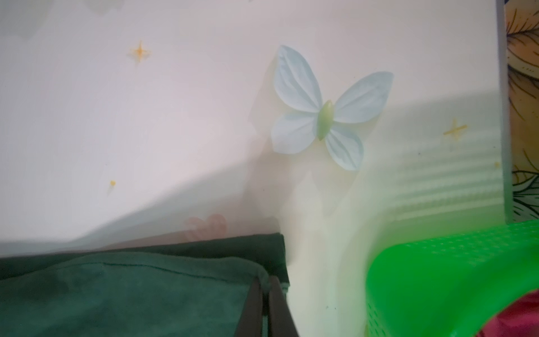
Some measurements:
Operator: The bright green perforated basket at pixel (427,277): nearer than 0.2 m to the end effector's fingertips? Write 1 for yes and 0 for no.
Robot: 1
Operator: The green cloth at pixel (124,293): nearer than 0.3 m to the end effector's fingertips? Write 1 for yes and 0 for no.
Robot: 1
